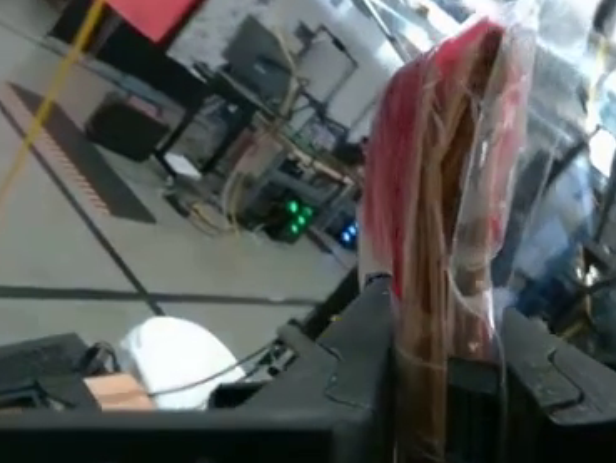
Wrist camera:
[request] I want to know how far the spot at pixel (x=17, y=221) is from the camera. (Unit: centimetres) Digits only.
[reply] 266.0
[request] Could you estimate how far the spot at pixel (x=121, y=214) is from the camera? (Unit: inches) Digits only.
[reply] 135.7
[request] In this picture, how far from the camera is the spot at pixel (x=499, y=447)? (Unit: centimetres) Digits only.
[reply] 7.1
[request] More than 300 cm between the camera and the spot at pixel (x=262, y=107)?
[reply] Yes
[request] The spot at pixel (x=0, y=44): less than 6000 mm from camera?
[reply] Yes
